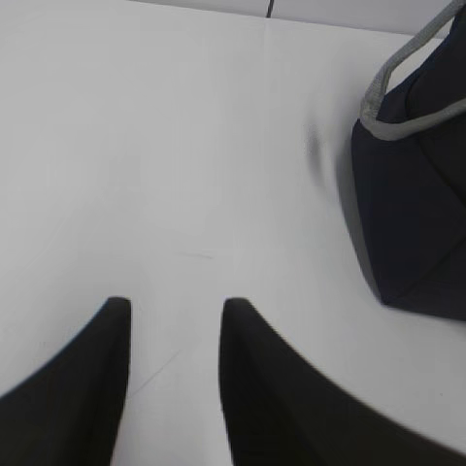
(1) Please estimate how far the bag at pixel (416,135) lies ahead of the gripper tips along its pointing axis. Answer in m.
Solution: About 0.269 m
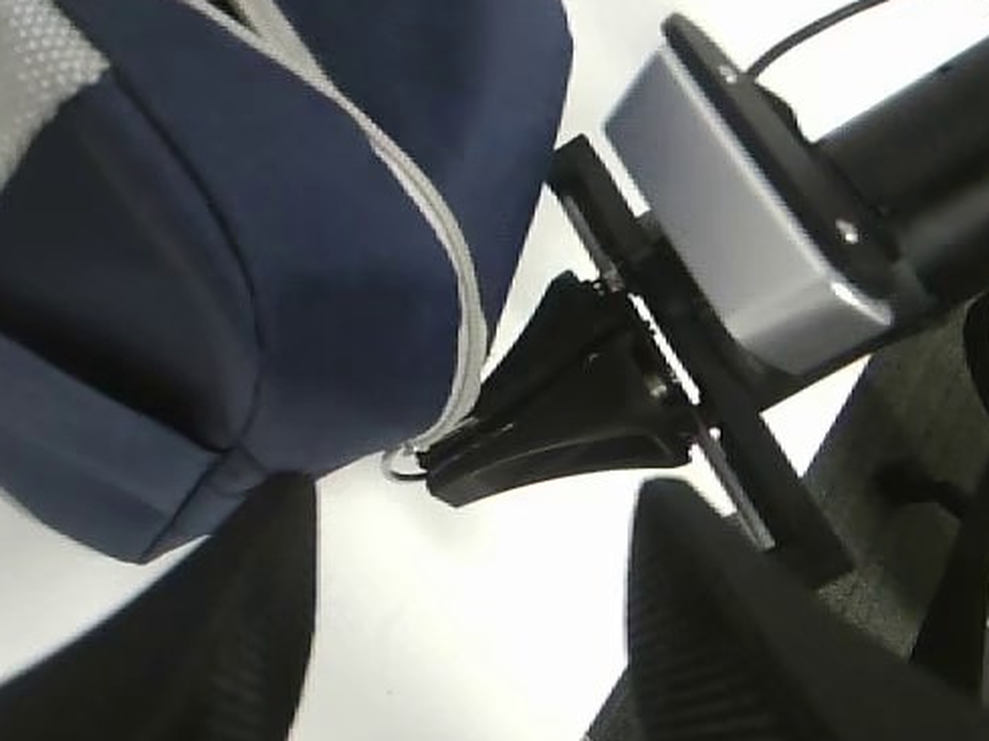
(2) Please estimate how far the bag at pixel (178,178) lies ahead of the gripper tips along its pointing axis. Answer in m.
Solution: About 0.053 m
